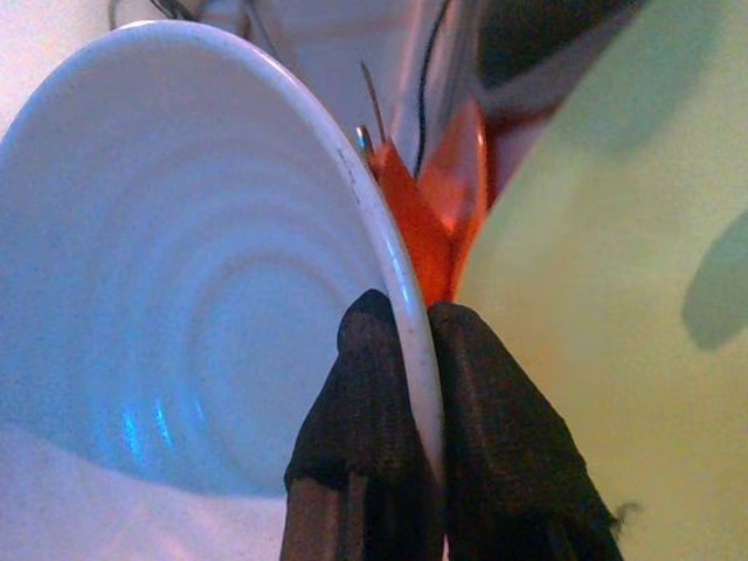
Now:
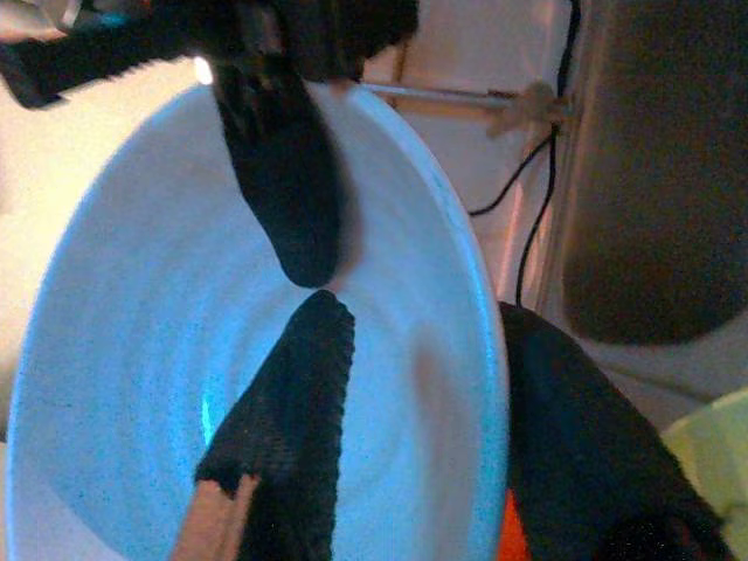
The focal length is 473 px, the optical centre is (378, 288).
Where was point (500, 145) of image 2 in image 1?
out of view
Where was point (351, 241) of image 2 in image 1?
moved
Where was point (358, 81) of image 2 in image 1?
moved
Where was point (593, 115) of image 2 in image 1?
out of view
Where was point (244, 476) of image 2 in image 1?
on the gripper
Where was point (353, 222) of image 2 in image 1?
moved
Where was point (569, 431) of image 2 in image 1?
on the gripper
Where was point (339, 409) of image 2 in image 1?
on the gripper
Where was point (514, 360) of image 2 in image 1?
on the gripper
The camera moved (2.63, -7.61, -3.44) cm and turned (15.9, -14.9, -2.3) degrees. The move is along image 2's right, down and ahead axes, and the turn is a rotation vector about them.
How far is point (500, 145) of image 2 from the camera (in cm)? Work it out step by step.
Match in image 1: out of view, so can't triangulate
Depth by eye ~ 53.4 cm
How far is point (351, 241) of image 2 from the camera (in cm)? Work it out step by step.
Match in image 1: it moved, so can't triangulate
Depth by eye ~ 13.2 cm
